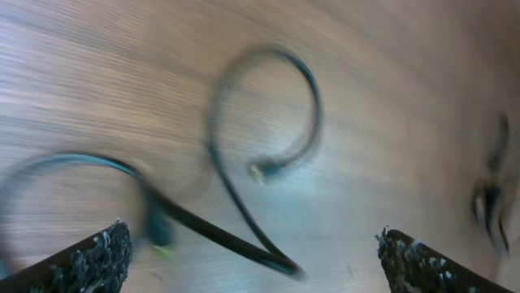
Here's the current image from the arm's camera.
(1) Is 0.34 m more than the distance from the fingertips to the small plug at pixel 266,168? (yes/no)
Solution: Yes.
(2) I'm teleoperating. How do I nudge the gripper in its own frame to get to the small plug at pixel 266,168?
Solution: Right by 0.005 m, down by 0.052 m, forward by 0.139 m.
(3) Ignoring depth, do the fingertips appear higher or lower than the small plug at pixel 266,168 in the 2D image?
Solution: Lower.
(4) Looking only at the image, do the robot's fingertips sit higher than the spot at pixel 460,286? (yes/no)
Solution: Yes.
